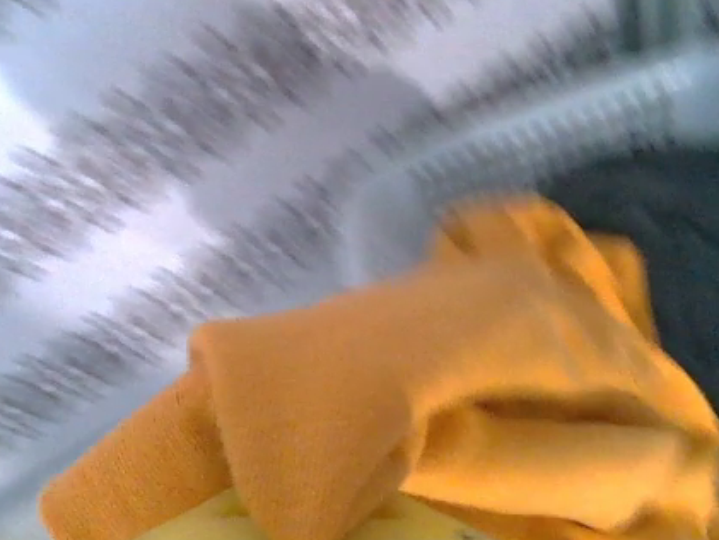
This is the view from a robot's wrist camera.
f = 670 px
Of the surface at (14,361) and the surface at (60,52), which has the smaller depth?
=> the surface at (60,52)
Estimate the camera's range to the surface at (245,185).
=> 435 mm
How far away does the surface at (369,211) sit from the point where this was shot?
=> 435 mm
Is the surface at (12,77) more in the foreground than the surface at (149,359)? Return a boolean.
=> true
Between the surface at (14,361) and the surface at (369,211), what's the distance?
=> 272 mm
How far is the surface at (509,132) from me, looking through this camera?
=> 426 mm
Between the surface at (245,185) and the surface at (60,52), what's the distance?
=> 144 mm
